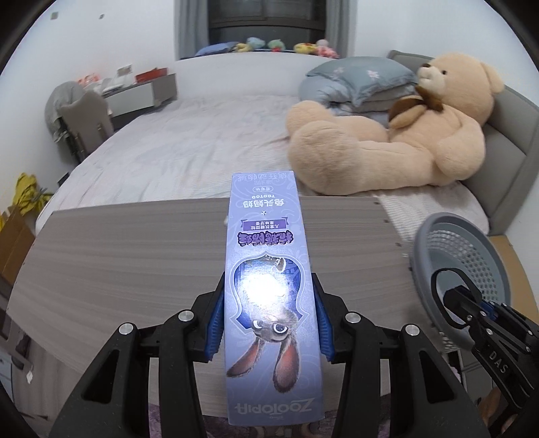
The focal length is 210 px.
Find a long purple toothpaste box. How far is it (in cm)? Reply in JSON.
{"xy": [272, 347], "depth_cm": 8.1}
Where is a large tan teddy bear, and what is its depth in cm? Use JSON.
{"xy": [354, 163], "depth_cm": 41.6}
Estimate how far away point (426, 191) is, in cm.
57.5
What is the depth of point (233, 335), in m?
0.084
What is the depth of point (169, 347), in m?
0.057
